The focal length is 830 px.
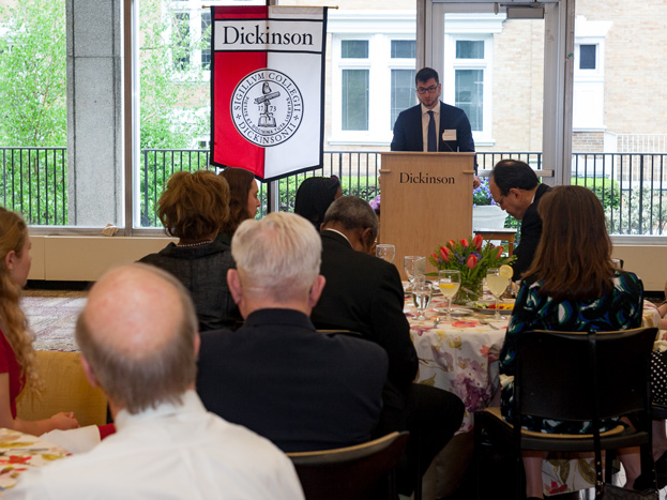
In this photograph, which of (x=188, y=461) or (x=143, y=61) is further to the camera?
(x=143, y=61)

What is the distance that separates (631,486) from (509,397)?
2.07 ft

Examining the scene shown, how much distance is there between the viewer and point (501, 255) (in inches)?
132

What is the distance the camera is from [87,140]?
839 centimetres

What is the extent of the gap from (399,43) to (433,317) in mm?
5426

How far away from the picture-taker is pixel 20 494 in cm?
101

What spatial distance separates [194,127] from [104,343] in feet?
24.9

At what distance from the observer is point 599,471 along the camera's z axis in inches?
101

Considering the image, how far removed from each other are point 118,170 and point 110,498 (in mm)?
7747

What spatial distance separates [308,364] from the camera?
168cm

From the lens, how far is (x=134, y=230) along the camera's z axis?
335 inches

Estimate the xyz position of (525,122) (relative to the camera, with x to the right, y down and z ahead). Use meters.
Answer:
(1.76, -1.17, 7.63)

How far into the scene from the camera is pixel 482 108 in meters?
7.61

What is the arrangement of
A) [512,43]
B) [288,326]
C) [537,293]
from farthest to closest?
[512,43]
[537,293]
[288,326]

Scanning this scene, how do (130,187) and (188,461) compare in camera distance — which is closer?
(188,461)

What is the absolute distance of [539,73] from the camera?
755 centimetres

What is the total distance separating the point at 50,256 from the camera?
27.6 feet

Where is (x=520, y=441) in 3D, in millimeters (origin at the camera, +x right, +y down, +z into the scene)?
(599, 613, 2662)

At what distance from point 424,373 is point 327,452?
59.3 inches

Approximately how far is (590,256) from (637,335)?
288 mm

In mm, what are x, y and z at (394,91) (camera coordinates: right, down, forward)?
(591, -1534, 8063)

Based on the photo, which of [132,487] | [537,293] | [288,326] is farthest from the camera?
[537,293]

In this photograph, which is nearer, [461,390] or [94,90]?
[461,390]
